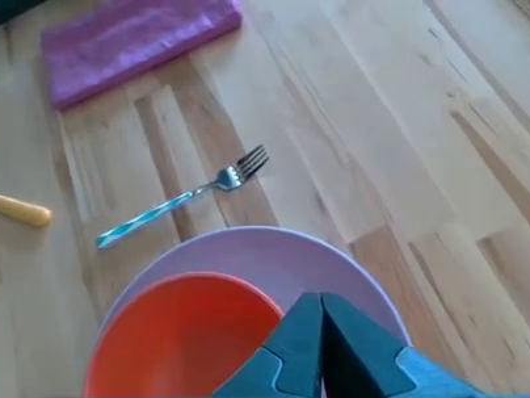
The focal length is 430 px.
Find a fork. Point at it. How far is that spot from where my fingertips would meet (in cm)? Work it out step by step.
Where the fingertips would meet: pixel (323, 311), depth ≈ 10.9 cm
Fork: pixel (232, 176), depth ≈ 40.6 cm
Ahead = object depth - fingertip depth = 40.6 - 10.9 = 29.7 cm
Right of the fingertips ≈ -5.7 cm
Down from the fingertips ≈ -7.7 cm
Distance = √(ahead² + right² + down²) = √(29.7² + (-5.7)² + (-7.7)²) = 31.2 cm
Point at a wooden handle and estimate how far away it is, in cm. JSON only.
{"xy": [32, 214], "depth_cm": 43.4}
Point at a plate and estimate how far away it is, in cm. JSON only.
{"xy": [285, 262], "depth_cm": 35.0}
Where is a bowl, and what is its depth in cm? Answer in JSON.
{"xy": [189, 329], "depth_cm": 33.1}
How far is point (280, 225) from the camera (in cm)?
38.1
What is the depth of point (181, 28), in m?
0.474
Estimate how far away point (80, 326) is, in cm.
38.8
